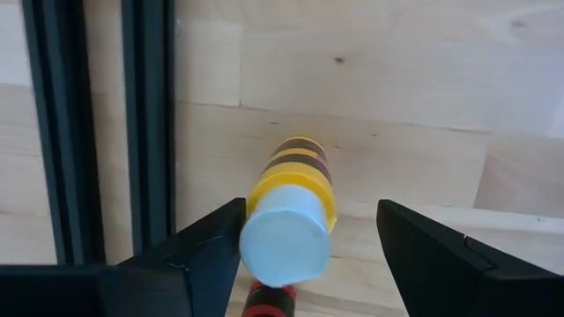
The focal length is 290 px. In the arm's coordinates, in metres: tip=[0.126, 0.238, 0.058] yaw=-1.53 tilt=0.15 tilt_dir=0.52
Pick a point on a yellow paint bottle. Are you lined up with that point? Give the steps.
Yellow paint bottle: pixel (285, 242)
Going straight down, the gripper lands at: (311, 211)
Gap right in the image ≈ -0.008 m
Gap up in the image ≈ 0.000 m
Image right, in the arm's axes = (cos(yaw), sin(yaw)) = (cos(-1.53), sin(-1.53)) = (0.041, -0.999)
Image up, in the arm's axes = (-sin(yaw), cos(yaw)) = (0.999, 0.041)
Move = gap right × image right + gap up × image up = -0.008 × (0.041, -0.999) + 0.000 × (0.999, 0.041) = (0.000, 0.008) m
New position = tip + move = (0.126, 0.238) + (0.000, 0.008) = (0.126, 0.246) m
Distance to move = √(0.000² + 0.008²) = 0.008 m
Lined up (within 0.02 m)? 0.008 < 0.02, so yes
